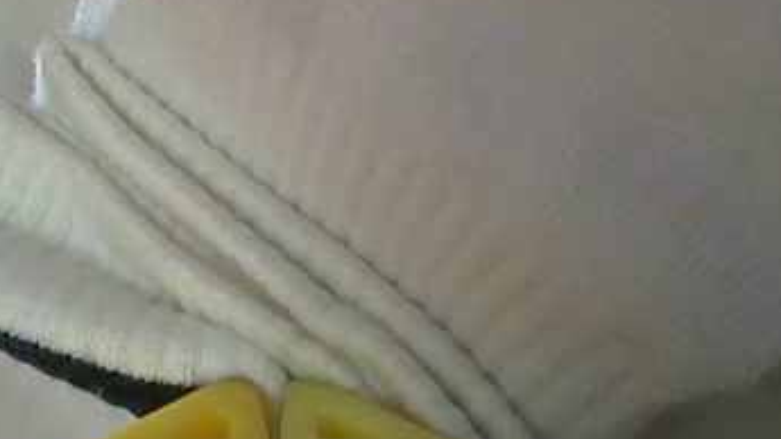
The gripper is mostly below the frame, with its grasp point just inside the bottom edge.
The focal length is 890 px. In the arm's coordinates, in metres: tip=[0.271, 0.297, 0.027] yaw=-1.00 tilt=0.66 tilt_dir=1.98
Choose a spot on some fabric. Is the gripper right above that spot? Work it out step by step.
Fabric: pixel (535, 12)
Going straight down, the gripper lands at: (355, 363)
Gap right in the picture ≈ 0.019 m
Gap up in the picture ≈ 0.046 m
Picture right, in the arm's axes = (cos(yaw), sin(yaw)) = (cos(-1.00), sin(-1.00)) = (0.540, -0.841)
Picture up, in the arm's axes = (-sin(yaw), cos(yaw)) = (0.841, 0.540)
Move = gap right × picture right + gap up × picture up = 0.019 × (0.540, -0.841) + 0.046 × (0.841, 0.540) = (0.049, 0.009) m
Target = tip + move = (0.271, 0.297) + (0.049, 0.009) = (0.320, 0.306) m
Distance to move = √(0.049² + 0.009²) = 0.050 m
Lined up (within 0.02 m)? 0.050 ≥ 0.02, so no
